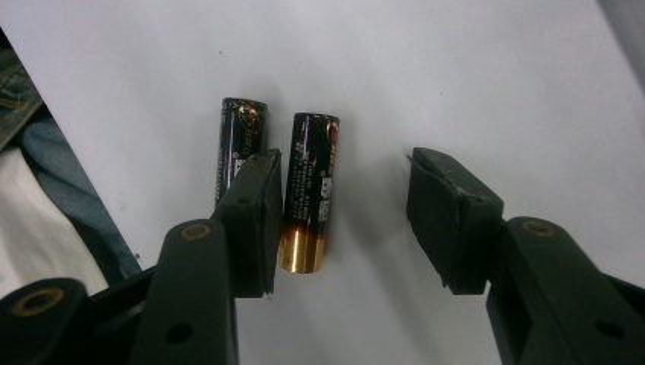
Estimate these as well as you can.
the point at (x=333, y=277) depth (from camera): 11.4 cm
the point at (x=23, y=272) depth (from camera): 20.1 cm
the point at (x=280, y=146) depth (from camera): 11.1 cm
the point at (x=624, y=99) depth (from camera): 9.6 cm
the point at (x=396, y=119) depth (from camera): 10.5 cm
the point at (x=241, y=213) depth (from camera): 6.9 cm
